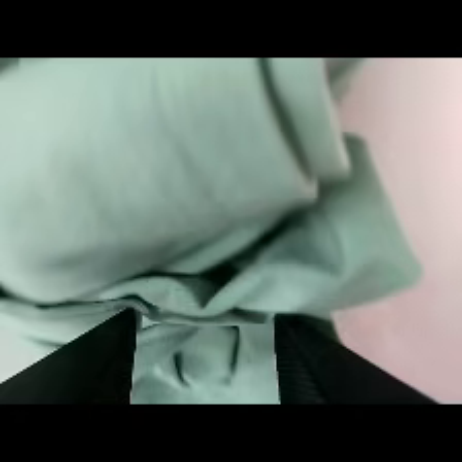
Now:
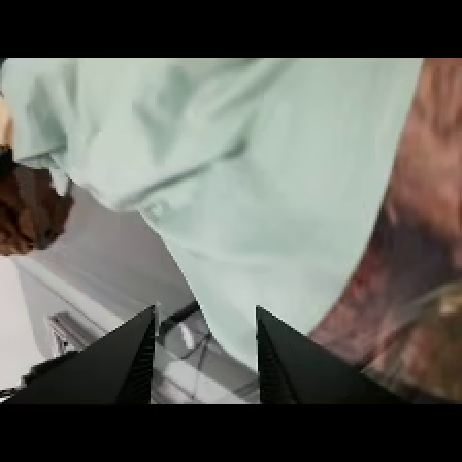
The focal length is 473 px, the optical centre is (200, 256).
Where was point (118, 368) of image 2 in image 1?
on the gripper
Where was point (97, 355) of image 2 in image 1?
on the gripper
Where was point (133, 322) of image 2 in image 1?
on the gripper
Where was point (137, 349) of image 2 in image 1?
on the gripper
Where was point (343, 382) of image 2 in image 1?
on the gripper
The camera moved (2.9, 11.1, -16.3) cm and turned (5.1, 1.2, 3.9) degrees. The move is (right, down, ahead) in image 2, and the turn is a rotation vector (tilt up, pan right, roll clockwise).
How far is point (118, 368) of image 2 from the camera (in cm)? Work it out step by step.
Same point in image 1: it moves with the camera, so can't triangulate
Estimated depth ≈ 13.8 cm
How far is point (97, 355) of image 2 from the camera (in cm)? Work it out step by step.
Same point in image 1: it moves with the camera, so can't triangulate
Estimated depth ≈ 14.5 cm
